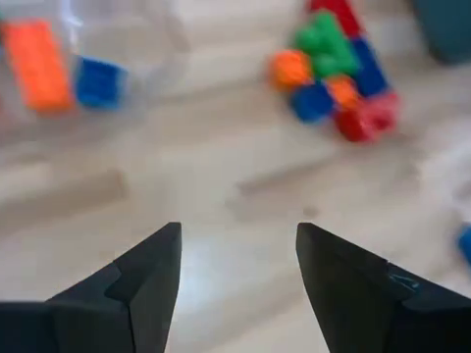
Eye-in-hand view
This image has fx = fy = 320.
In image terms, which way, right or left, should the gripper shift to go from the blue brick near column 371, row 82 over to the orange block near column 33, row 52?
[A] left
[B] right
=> [A] left
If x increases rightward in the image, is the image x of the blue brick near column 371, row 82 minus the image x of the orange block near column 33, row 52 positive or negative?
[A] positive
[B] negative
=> [A] positive
